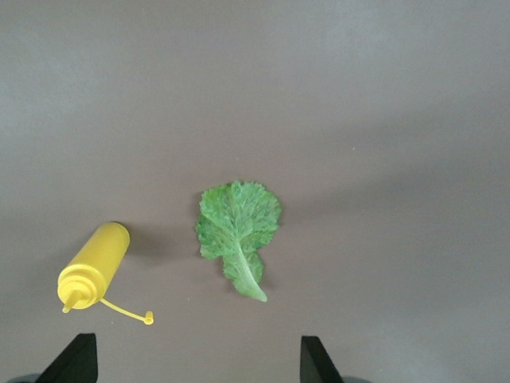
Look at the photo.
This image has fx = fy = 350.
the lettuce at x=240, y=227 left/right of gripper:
right
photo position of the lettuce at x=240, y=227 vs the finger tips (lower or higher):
higher
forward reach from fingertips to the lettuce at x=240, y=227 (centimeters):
30.5
